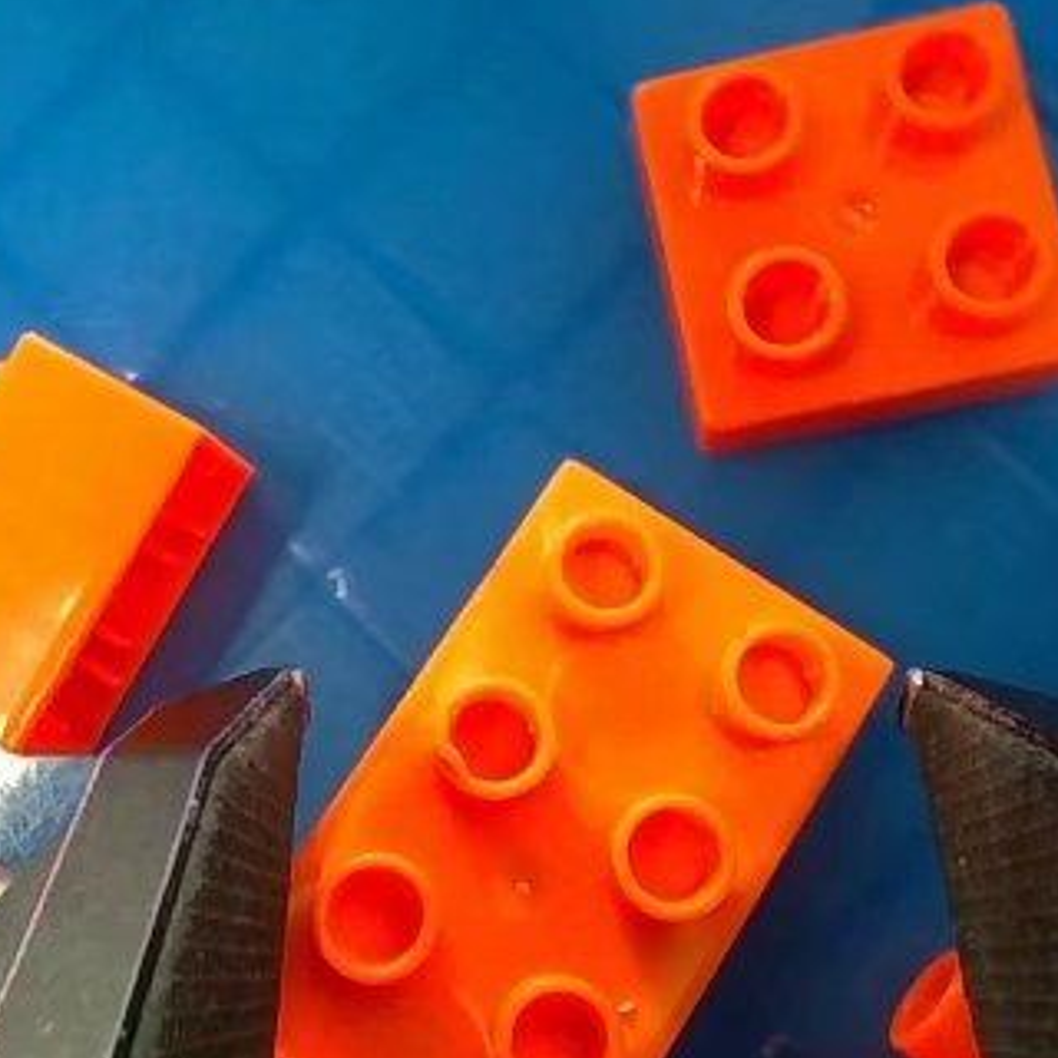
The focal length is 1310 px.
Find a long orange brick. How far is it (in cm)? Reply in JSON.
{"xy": [560, 910], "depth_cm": 9.9}
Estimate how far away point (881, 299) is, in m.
0.108
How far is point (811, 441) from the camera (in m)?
0.118
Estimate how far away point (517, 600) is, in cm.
10.2
